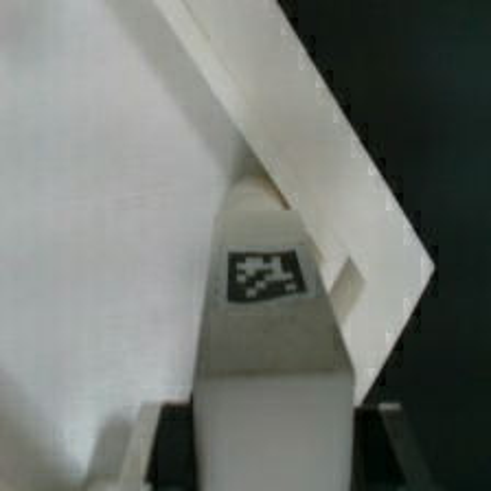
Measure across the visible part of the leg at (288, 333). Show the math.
Real size: about 2.7 cm
Endpoints: (200, 333), (340, 333)
Size in the image = 340 - 200 = 140 px
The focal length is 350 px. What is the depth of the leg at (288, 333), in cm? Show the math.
Distance from the camera = focal length * real size / size in the image = 350 * 2.7 / 140 = 6.8 cm
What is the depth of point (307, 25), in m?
0.144
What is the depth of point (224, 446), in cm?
6.2
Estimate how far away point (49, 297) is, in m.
0.156
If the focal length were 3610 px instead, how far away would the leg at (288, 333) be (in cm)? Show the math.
Distance from the camera = focal length * real size / size in the image = 3610 * 2.7 / 140 = 69.6 cm
